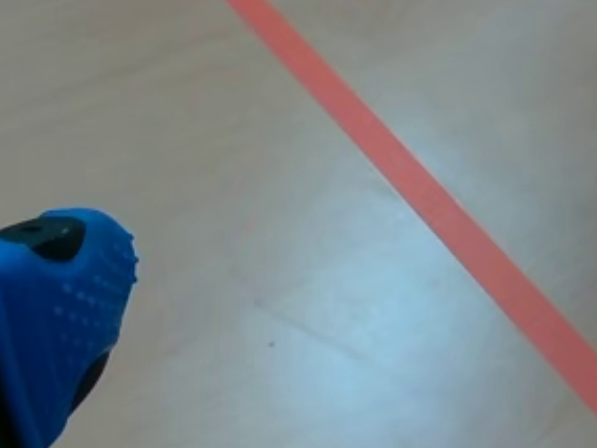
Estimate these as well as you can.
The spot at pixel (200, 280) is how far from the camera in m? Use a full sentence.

The camera is separated from the spot at pixel (200, 280) by 0.364 m.

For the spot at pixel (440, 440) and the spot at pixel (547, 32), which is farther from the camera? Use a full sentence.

Of the spot at pixel (440, 440) and the spot at pixel (547, 32), the more remote from the camera is the spot at pixel (547, 32).

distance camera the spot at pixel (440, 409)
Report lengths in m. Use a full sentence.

The spot at pixel (440, 409) sits 0.322 m from the camera.

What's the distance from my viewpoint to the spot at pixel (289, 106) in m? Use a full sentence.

The range from the camera to the spot at pixel (289, 106) is 0.428 m.

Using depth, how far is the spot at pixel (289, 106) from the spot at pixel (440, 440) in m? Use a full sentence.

In the real scene, the spot at pixel (289, 106) and the spot at pixel (440, 440) are separated by 0.192 m, point to point.

